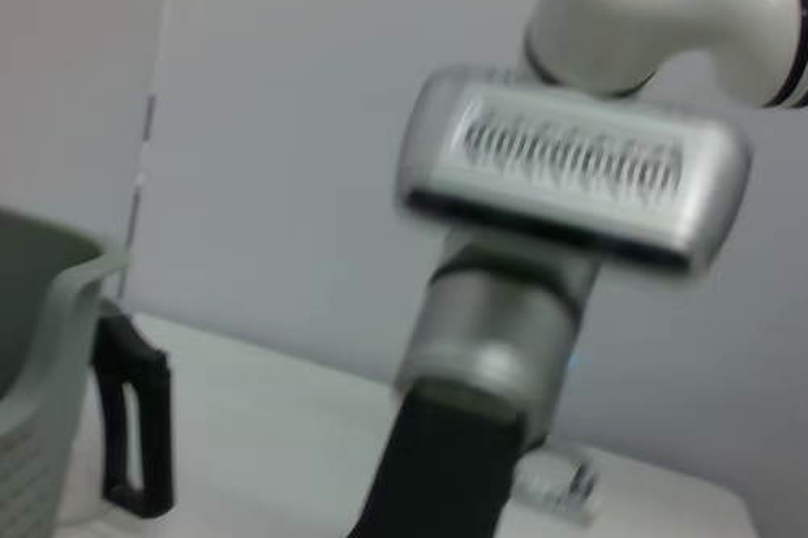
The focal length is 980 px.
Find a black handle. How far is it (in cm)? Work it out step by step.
Location: (124, 360)
Edges: (130, 320), (135, 515)
Apparent span = sqrt((135 - 130)**2 + (515 - 320)**2) = 195 px
Physical span ~ 10.6 cm
Depth = focal length * physical span / apparent span = 980 * 10.6 / 195 = 53.3 cm
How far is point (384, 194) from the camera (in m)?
0.89
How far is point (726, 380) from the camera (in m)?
0.86
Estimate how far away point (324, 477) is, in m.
0.69
